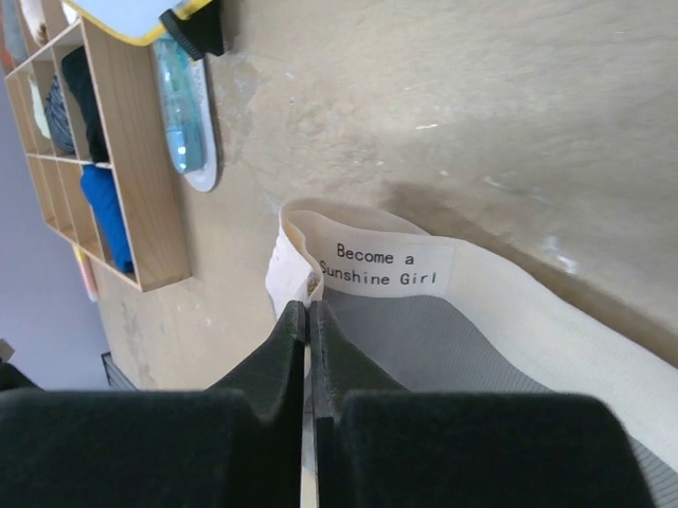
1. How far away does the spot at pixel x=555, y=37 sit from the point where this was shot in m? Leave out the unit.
0.152
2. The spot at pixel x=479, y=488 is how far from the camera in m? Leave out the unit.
0.031
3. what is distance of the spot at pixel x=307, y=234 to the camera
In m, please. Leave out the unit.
0.207
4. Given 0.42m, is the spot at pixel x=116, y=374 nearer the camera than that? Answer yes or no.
No
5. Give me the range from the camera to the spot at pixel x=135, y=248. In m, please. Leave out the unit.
0.389
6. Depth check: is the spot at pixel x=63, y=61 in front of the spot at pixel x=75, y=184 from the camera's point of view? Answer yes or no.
Yes
